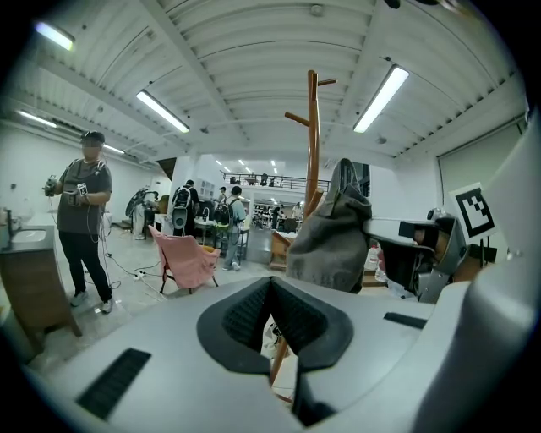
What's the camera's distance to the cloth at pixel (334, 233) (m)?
0.178 m
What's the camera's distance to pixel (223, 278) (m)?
2.179 m
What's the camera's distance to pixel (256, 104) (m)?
2.095 m
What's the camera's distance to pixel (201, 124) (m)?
2.741 m
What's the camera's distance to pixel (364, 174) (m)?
4.346 m
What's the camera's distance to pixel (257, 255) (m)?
3.276 m
